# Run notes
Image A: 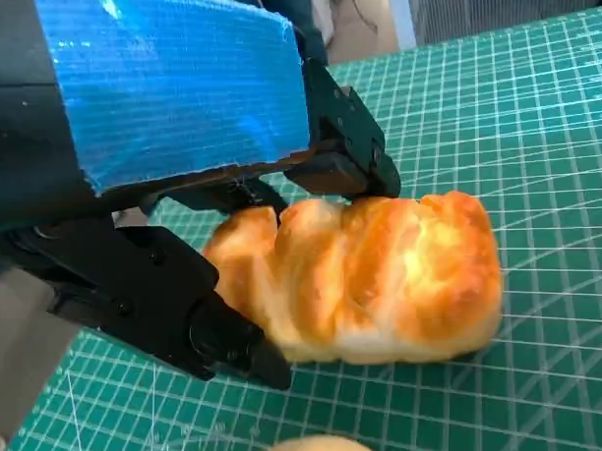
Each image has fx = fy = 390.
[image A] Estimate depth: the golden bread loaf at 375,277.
11.6 centimeters

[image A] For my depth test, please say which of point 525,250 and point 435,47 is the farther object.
point 435,47

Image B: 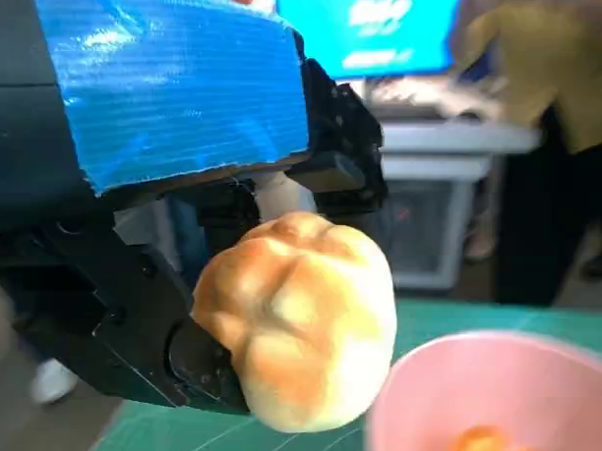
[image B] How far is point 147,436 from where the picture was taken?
32.8 centimeters

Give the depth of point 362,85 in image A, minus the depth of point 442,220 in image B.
-116.6 centimeters

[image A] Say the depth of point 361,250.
12.2 centimeters

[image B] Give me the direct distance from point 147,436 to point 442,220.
130.8 centimeters

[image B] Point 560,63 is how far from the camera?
89.3 centimeters

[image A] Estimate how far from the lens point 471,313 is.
10.8 centimeters

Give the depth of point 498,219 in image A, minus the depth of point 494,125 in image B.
-87.0 centimeters

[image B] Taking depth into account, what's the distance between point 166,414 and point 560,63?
106.9 centimeters

